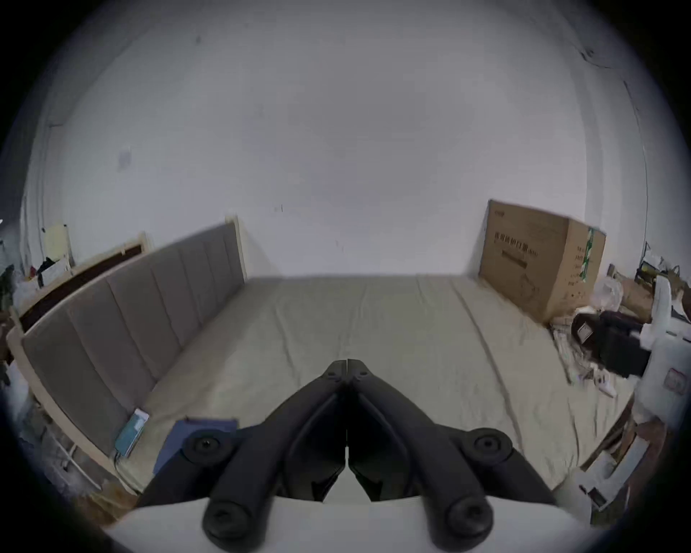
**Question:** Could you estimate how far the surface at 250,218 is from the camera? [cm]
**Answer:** about 105.0 cm

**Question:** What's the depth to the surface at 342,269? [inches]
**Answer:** about 46.3 in

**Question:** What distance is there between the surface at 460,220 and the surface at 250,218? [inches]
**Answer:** about 48.3 in

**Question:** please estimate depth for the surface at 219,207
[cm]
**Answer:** about 101.3 cm

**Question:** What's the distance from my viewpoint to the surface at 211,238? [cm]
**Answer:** about 78.5 cm

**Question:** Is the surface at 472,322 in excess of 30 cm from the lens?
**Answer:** yes

